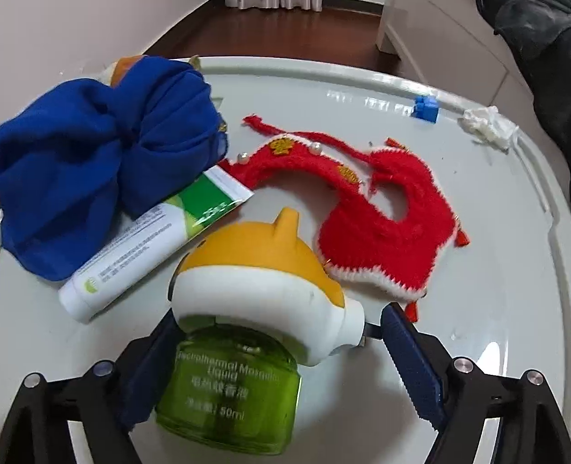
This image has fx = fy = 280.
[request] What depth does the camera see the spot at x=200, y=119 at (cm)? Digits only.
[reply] 12.5
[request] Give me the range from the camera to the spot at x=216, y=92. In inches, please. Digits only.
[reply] 8.3
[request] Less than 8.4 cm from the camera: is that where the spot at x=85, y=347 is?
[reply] No.
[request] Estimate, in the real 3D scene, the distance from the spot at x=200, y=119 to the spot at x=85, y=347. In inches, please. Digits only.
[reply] 5.3
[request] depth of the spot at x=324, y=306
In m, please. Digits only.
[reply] 0.085
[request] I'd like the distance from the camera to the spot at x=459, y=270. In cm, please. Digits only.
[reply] 13.8
